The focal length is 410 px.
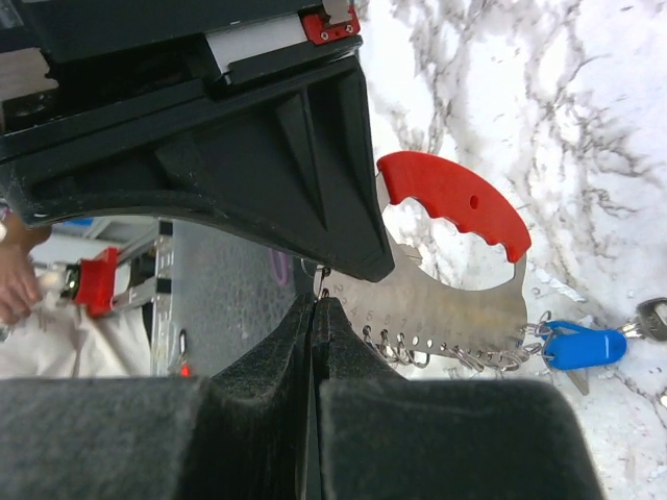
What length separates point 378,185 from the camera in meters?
0.162

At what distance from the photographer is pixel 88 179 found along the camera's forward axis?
0.304ft

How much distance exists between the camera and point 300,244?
134mm

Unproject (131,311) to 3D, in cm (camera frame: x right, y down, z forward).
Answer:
(-50.9, 15.0, 101.9)

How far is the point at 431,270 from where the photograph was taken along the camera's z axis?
36.7 centimetres

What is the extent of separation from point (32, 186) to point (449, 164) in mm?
156

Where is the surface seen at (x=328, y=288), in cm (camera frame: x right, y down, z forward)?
(-0.2, 1.3, 15.2)

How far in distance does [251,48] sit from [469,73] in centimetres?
31.9

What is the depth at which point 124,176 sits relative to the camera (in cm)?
9.8

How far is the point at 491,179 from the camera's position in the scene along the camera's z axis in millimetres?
336

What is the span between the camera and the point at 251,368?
81 mm

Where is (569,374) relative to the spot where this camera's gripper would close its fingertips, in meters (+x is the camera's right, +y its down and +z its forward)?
(0.165, 0.065, 0.126)

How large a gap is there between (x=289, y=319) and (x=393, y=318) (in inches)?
2.69

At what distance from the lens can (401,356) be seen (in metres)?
0.177

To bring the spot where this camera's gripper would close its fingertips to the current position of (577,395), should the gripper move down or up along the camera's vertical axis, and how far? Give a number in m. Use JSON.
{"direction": "down", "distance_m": 0.077}

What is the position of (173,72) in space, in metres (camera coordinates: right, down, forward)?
(-0.040, -0.045, 0.102)

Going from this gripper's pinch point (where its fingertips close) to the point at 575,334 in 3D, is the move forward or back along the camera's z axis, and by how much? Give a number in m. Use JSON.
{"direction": "forward", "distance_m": 0.096}

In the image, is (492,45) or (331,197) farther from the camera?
(492,45)

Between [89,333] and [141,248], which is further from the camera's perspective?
[89,333]

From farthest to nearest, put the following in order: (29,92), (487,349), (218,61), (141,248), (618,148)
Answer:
1. (141,248)
2. (618,148)
3. (487,349)
4. (218,61)
5. (29,92)

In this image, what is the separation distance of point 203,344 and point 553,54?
0.594 metres

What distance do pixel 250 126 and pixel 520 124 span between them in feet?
0.898

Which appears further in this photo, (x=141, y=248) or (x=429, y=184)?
(x=141, y=248)

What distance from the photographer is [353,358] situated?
8.7 cm

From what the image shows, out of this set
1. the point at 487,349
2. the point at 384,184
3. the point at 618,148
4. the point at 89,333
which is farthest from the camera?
the point at 89,333

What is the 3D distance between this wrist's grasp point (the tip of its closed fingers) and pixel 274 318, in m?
0.389

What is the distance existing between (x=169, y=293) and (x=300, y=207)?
2.400 feet
